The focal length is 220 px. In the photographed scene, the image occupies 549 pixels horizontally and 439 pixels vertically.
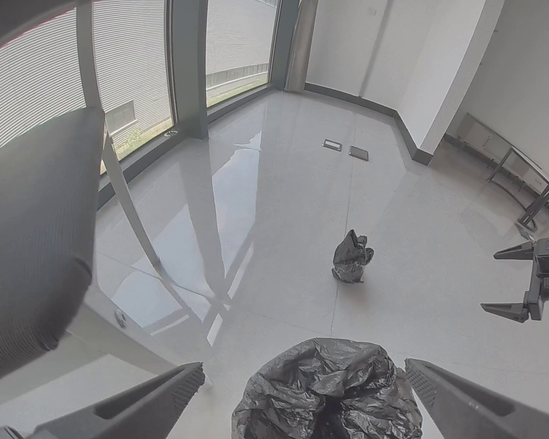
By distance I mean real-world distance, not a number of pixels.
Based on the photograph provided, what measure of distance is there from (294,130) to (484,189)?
1664mm

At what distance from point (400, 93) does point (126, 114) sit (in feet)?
8.330

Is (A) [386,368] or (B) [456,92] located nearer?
(A) [386,368]

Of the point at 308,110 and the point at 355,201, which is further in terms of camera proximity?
the point at 308,110

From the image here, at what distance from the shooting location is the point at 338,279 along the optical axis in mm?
597

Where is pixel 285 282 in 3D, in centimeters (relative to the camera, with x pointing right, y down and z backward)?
(2.8, 17.3, -57.7)

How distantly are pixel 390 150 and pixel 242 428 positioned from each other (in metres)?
1.682

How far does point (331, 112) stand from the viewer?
179.3cm

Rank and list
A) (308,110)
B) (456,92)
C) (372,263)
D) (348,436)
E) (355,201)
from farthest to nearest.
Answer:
(308,110)
(456,92)
(355,201)
(372,263)
(348,436)

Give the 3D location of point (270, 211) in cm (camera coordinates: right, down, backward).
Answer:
(-1.3, -3.0, -77.9)

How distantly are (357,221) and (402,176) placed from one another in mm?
610

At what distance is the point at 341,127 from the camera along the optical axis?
60.88 inches

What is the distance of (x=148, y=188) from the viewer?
32.00 inches

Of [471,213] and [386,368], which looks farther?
[471,213]

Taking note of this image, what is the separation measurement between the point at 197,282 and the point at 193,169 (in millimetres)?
554

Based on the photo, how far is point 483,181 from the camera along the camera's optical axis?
1.479 metres

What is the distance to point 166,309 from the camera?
48.7 centimetres

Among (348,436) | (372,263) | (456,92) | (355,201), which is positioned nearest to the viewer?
(348,436)

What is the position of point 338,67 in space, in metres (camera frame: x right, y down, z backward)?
(0.653, -1.703, -2.117)

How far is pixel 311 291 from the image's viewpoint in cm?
56.2

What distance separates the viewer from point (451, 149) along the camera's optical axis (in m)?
1.897

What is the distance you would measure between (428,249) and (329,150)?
758 millimetres

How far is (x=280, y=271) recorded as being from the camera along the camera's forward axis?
1.974ft
